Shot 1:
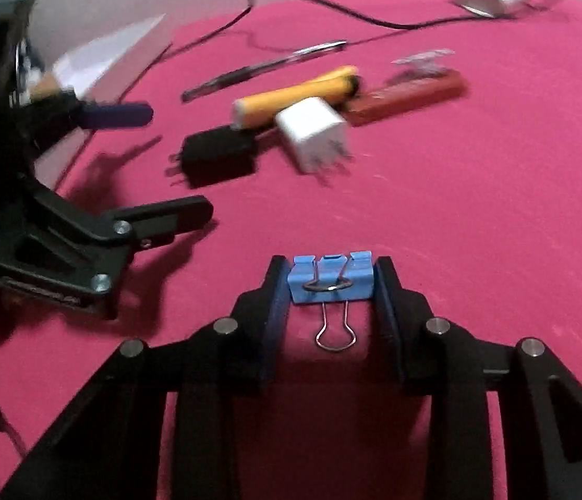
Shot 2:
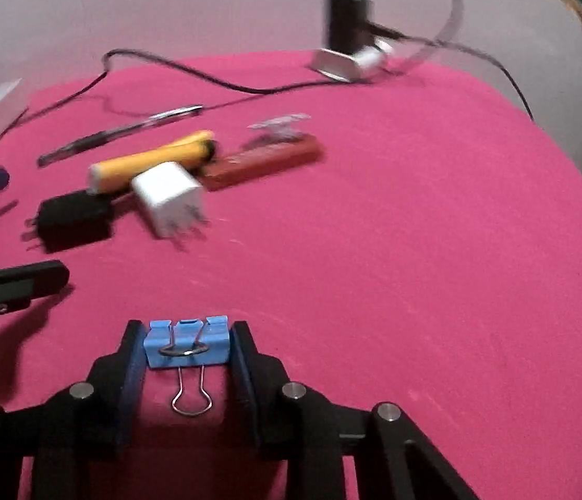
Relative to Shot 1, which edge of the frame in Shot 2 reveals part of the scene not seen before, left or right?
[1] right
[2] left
1
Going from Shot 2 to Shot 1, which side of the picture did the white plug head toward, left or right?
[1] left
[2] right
2
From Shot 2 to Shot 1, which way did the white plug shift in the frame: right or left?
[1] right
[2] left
1
